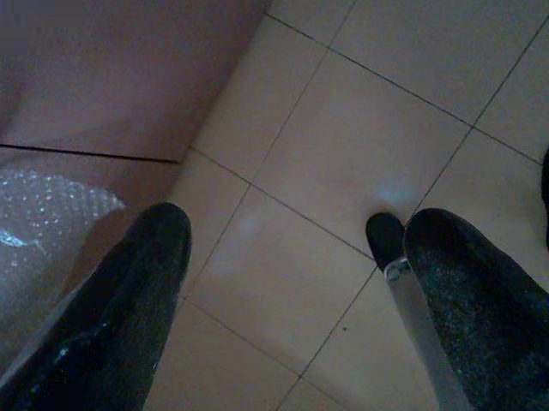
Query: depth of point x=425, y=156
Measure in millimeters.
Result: 626 millimeters, roughly.
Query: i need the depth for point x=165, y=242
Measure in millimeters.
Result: Somewhere near 81 millimeters.
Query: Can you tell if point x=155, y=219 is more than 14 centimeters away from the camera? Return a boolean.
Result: False
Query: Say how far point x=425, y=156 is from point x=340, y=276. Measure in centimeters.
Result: They're about 28 centimeters apart.
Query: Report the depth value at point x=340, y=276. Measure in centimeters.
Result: 69 centimeters from the camera.
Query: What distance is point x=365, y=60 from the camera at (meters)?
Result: It's 0.63 meters away.
